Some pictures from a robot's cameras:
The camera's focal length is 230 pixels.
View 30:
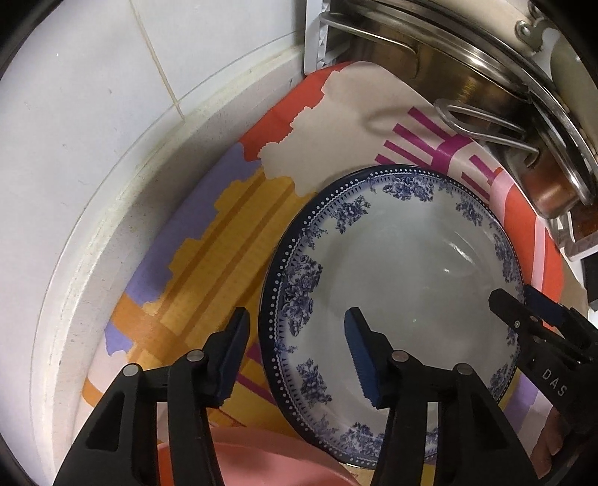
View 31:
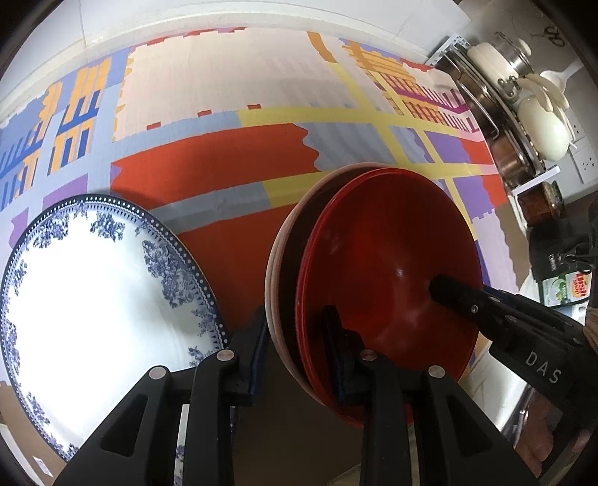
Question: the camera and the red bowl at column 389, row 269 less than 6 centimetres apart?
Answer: no

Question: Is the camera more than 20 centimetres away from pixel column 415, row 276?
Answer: no

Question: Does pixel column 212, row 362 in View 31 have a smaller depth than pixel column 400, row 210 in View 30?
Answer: yes

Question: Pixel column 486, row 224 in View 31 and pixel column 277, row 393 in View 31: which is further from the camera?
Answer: pixel column 486, row 224 in View 31

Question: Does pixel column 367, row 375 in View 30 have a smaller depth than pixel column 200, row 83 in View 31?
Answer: yes

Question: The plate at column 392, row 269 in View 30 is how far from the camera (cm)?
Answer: 14.3

